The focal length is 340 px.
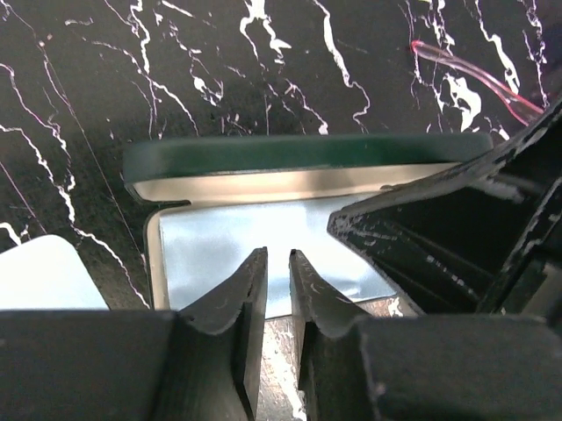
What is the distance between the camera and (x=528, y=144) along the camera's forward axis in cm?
9.0

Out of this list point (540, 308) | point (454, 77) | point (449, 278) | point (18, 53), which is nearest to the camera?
point (540, 308)

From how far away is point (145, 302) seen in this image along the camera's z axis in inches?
7.27

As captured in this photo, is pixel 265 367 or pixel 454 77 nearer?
pixel 265 367

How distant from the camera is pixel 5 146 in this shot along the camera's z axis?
16.8 cm

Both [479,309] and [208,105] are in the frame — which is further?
[208,105]

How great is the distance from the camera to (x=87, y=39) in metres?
0.181

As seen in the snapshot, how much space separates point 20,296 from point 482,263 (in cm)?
20.5

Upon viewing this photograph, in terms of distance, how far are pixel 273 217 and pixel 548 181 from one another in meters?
0.128

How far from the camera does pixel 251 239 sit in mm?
190

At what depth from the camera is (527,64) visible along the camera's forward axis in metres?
0.279

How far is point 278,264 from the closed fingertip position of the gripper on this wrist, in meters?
0.049

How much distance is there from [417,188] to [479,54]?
20.5 cm

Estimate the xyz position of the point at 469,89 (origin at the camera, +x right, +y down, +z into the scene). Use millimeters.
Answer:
(143, -95, 259)

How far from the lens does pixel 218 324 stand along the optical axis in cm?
7.1

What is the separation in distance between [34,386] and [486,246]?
0.391ft

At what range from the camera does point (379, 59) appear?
23.6 centimetres

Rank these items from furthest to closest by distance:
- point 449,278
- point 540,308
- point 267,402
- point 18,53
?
1. point 267,402
2. point 18,53
3. point 449,278
4. point 540,308

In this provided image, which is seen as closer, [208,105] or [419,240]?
[419,240]

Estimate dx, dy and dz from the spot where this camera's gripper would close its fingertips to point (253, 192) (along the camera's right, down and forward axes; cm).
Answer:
(-1.3, -3.0, 2.2)

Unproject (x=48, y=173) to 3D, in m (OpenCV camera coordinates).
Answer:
(-0.119, -0.021, 0.173)

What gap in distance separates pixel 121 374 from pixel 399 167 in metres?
0.135

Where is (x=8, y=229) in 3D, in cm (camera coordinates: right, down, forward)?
(-13.5, 0.8, 16.7)

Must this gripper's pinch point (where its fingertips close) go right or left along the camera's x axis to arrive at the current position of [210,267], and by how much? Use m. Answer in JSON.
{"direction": "left", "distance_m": 0.038}

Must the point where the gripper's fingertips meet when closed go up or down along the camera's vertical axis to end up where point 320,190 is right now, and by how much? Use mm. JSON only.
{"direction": "up", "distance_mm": 32}

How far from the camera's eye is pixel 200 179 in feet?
0.401

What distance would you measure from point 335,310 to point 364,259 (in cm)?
7.8
